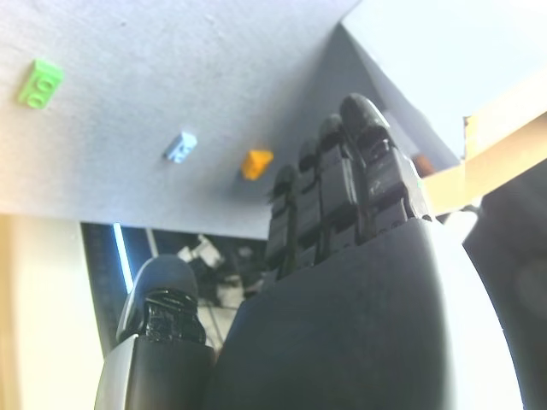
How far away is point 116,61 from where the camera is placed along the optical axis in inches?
7.94

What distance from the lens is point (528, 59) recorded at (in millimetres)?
169

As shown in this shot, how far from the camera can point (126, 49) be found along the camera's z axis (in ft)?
0.65

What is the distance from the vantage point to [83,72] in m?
0.20

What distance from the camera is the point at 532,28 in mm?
171

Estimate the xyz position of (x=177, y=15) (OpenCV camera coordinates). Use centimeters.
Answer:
(-8.0, -14.0, 19.3)

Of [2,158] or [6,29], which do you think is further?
[2,158]

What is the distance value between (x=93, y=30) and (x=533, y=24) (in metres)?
0.28

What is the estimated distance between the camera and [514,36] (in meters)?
0.17

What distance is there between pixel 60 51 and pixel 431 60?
0.25 meters

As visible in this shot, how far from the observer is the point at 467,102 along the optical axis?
183 millimetres

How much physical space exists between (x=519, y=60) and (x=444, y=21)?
0.198 ft

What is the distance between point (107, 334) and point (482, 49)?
639 mm

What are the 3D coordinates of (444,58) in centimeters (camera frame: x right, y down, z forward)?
(10.6, -11.2, 19.5)

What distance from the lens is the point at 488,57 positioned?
0.593 feet

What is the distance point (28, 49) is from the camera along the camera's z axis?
173 mm

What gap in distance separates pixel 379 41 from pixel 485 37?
0.245 ft

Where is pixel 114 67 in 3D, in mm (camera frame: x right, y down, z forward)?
(-131, -111, 205)

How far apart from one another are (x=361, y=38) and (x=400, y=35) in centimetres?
3.2
